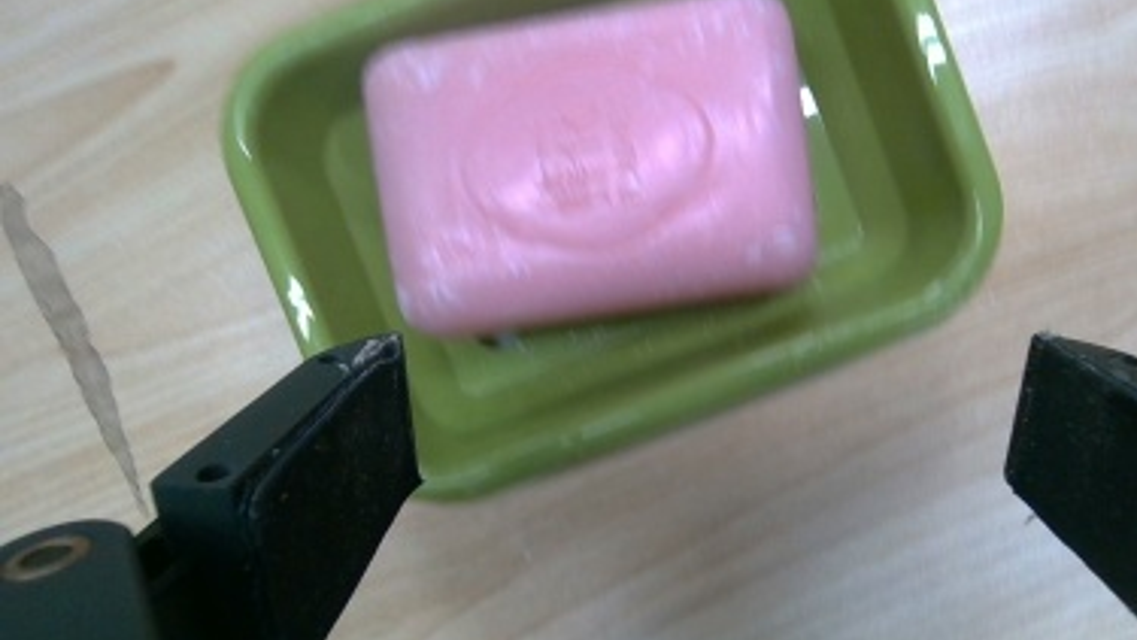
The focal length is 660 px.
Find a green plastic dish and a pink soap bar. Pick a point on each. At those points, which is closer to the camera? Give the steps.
Green plastic dish: at (532, 401), depth ≈ 14.2 cm
Pink soap bar: at (592, 144), depth ≈ 11.0 cm
Depths: 11.0 < 14.2
Closer: pink soap bar
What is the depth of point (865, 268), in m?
0.136
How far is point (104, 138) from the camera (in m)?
0.158
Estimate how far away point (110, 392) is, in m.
0.162
